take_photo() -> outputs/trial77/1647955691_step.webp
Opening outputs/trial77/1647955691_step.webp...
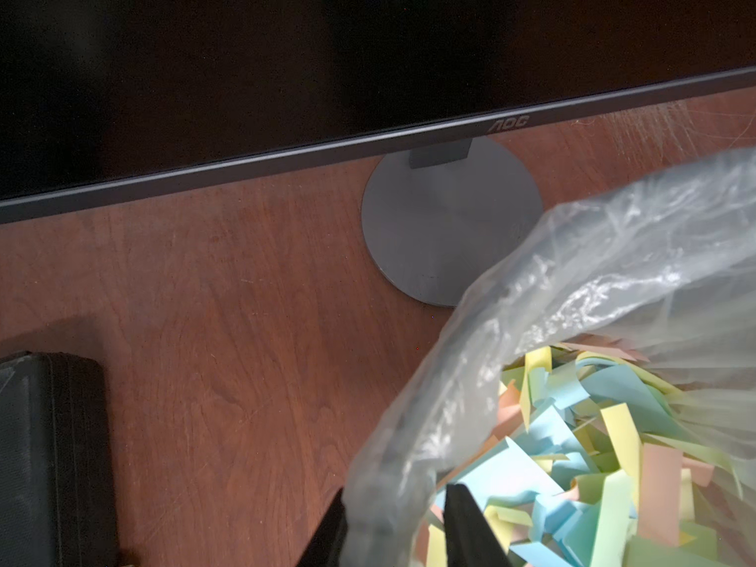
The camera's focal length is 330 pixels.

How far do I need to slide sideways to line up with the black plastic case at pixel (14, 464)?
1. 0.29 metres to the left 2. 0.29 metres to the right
1
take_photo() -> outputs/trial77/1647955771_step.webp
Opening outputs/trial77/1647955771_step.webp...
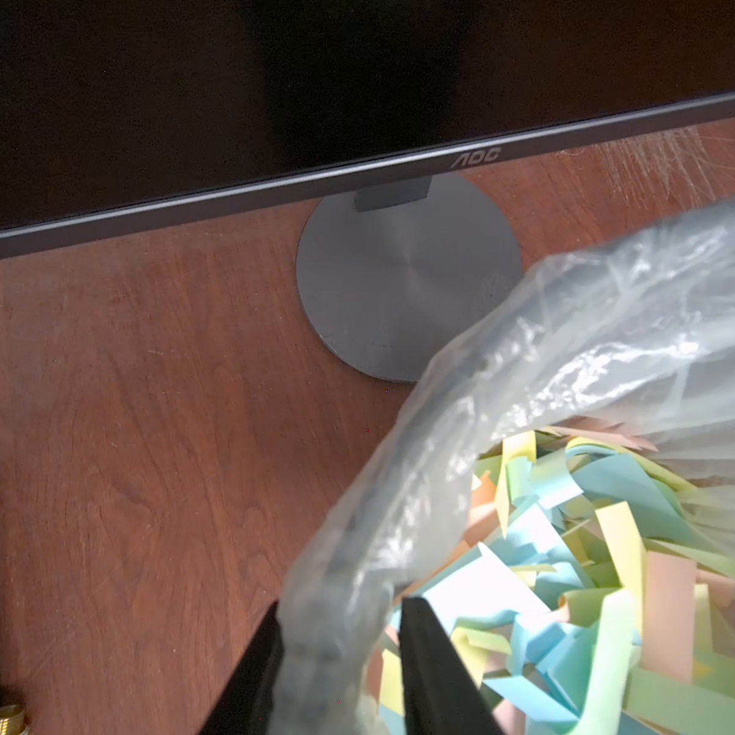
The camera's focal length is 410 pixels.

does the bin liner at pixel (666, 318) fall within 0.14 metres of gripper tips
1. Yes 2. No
1
